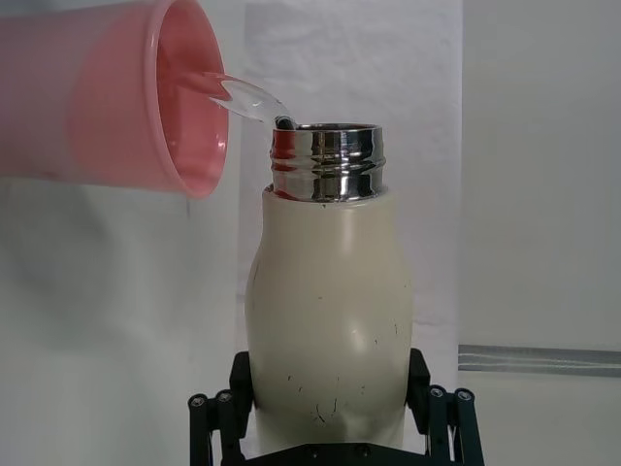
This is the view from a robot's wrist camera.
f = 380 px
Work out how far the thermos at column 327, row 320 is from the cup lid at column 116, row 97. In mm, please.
93 millimetres
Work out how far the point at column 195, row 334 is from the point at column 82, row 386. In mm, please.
157 millimetres
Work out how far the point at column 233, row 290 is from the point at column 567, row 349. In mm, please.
683 millimetres
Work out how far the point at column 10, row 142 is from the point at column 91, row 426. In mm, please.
163 millimetres
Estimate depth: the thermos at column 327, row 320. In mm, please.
132 millimetres
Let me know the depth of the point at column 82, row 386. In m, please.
0.199 metres
